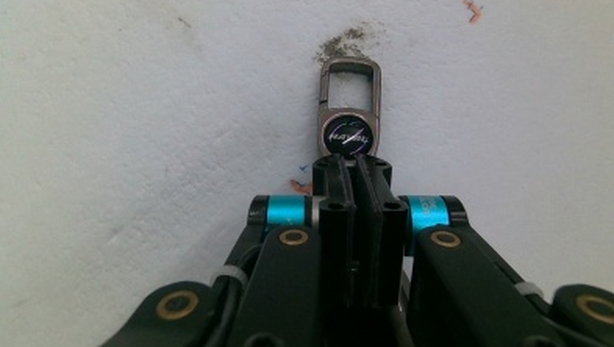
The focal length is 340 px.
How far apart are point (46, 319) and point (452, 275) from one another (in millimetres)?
122

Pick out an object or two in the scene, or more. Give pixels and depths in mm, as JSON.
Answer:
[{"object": "small metal keychain clasp", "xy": [347, 121], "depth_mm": 108}]

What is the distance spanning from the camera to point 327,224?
74 millimetres

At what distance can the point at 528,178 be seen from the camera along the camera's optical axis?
4.71 inches

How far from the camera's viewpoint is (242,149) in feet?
0.402

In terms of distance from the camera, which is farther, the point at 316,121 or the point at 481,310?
the point at 316,121

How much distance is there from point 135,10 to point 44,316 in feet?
0.377

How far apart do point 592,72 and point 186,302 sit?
6.44 inches

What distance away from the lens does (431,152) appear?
12.2cm

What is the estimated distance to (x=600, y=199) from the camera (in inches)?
4.64

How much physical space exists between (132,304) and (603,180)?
0.554 ft

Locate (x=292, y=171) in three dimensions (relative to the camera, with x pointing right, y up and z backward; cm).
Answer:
(-0.5, 0.1, -12.1)

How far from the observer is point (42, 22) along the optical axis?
13.4 cm

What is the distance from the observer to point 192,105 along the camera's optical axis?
4.98 inches

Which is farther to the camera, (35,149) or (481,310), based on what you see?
(35,149)

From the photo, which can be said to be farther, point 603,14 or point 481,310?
point 603,14

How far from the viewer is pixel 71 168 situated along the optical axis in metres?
0.121

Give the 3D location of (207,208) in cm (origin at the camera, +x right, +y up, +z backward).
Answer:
(-3.4, -1.2, -11.8)
